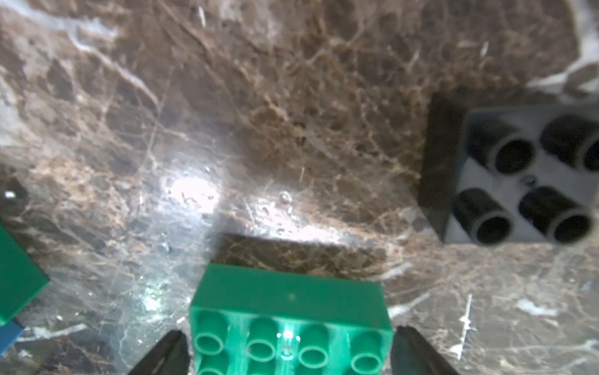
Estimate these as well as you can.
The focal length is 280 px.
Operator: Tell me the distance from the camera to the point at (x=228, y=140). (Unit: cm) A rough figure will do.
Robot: About 8cm.
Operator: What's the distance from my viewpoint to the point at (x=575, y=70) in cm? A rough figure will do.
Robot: About 7cm.
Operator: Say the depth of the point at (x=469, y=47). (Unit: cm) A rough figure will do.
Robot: About 7cm.
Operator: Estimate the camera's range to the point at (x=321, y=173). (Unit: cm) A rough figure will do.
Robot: About 9cm.
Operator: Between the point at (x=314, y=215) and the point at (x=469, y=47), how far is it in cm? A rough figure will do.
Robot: About 6cm.
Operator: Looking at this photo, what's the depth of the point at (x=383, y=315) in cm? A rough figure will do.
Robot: About 9cm.
